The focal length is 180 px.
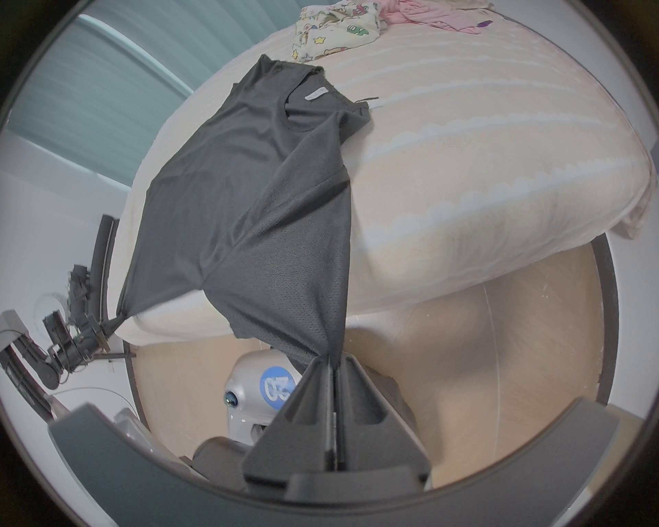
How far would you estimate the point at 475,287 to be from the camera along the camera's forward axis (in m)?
0.431

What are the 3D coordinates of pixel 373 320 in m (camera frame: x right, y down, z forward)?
(0.136, 0.170, 0.513)

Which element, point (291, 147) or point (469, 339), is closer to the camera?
point (291, 147)

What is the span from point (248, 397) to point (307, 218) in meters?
0.429

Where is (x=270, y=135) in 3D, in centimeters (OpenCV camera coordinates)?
(-7.6, -17.0, 19.7)

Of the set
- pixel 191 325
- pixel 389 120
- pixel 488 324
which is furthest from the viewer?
pixel 488 324

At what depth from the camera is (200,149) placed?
0.273m

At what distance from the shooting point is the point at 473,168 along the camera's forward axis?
4.41 inches

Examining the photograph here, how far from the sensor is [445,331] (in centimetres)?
43.7

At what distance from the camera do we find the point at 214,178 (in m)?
0.223

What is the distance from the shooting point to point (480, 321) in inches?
15.98

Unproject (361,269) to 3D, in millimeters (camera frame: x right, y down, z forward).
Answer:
(26, 5, 143)

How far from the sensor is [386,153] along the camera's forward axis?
5.51 inches

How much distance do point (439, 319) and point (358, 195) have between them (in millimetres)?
478

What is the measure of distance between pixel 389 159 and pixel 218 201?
21.0 centimetres

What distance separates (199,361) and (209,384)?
141 mm

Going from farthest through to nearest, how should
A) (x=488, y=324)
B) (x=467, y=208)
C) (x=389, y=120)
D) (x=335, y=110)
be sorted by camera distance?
(x=488, y=324), (x=335, y=110), (x=389, y=120), (x=467, y=208)

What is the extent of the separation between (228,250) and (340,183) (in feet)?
0.415

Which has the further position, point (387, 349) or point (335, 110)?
point (387, 349)

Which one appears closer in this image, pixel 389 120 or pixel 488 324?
pixel 389 120

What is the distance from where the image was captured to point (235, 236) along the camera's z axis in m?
0.164

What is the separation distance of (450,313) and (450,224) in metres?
0.447

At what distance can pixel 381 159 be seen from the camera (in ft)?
0.460
